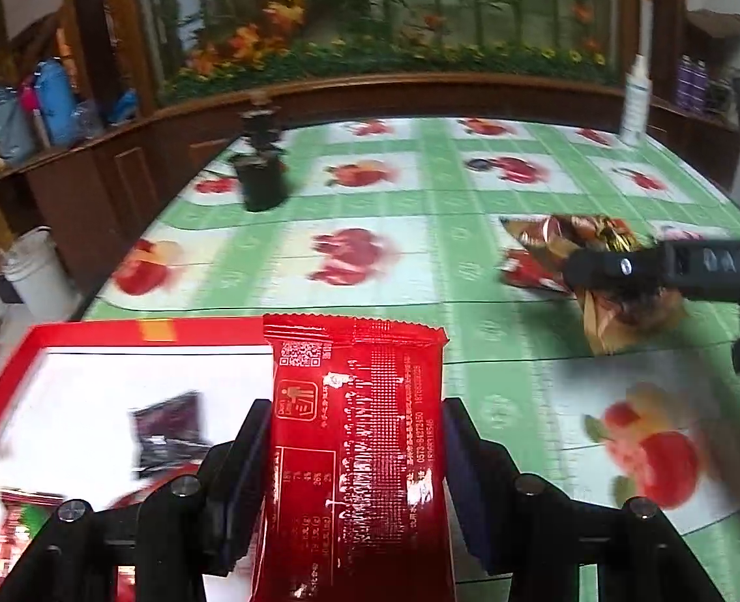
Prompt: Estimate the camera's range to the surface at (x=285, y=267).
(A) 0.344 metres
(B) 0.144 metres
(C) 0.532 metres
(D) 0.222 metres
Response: (A) 0.344 metres

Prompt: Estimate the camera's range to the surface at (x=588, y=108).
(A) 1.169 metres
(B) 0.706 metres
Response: (A) 1.169 metres

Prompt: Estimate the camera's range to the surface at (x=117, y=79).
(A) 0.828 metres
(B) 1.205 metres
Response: (B) 1.205 metres

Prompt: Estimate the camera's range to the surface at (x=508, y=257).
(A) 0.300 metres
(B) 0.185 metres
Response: (A) 0.300 metres

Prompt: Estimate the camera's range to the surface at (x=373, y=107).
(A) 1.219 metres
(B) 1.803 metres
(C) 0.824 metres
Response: (A) 1.219 metres

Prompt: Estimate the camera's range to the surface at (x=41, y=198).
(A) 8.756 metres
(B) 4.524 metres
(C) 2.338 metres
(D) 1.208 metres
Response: (D) 1.208 metres

